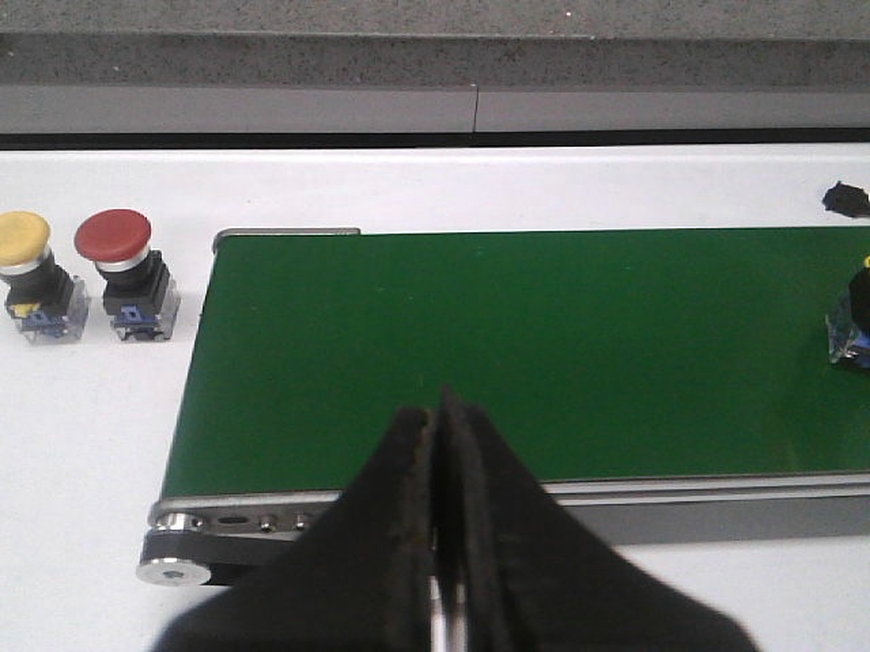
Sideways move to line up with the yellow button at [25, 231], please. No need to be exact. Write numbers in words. Left by two hundred ten millimetres
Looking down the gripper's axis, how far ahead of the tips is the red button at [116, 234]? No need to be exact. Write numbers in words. Two hundred forty-seven millimetres
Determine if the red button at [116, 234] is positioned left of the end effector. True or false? True
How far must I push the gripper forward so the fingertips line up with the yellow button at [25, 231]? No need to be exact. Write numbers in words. Two hundred forty-eight millimetres
